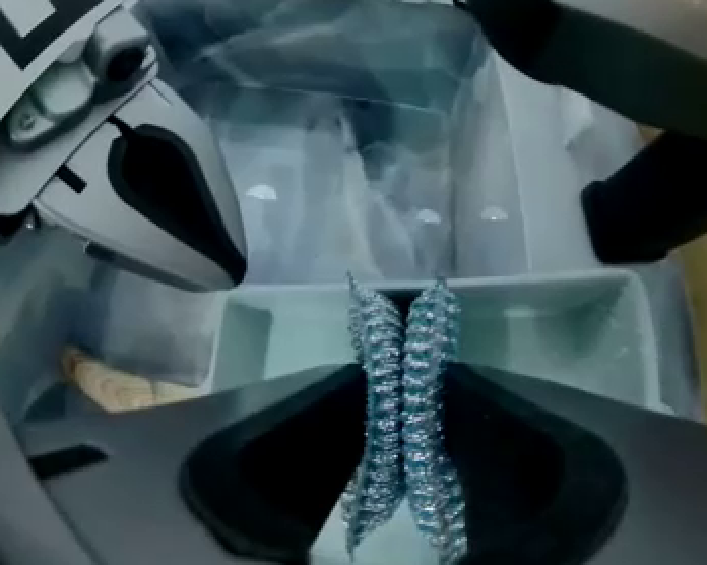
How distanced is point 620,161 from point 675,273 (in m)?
0.083

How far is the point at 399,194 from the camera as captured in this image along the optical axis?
0.288m

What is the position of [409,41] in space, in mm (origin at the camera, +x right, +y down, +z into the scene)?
(45, -222, 226)

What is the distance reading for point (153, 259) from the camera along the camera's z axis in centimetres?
13.4

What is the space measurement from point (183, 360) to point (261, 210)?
148 mm

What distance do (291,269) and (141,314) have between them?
14.2 centimetres

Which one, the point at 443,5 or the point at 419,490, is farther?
the point at 443,5

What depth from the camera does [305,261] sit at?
27.5cm

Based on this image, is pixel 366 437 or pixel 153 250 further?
pixel 153 250

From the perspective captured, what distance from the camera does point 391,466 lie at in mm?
104

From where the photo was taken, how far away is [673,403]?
0.113 metres

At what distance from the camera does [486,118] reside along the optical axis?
0.189m

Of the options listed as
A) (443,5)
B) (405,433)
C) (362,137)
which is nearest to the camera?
(405,433)

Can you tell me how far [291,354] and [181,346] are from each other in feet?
0.425

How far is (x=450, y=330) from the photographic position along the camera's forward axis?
0.101 m

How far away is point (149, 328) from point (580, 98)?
36.8 cm

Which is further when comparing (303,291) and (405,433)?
(303,291)

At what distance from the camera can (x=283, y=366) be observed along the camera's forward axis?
187mm

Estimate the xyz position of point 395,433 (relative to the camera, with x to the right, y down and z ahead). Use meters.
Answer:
(0.012, 0.051, 0.099)

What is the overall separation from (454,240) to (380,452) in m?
0.218

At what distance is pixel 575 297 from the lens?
0.098m

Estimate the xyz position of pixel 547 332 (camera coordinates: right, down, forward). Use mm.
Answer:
(81, 24, 116)

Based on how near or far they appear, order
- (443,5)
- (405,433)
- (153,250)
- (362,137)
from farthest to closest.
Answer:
(362,137) > (443,5) > (153,250) > (405,433)
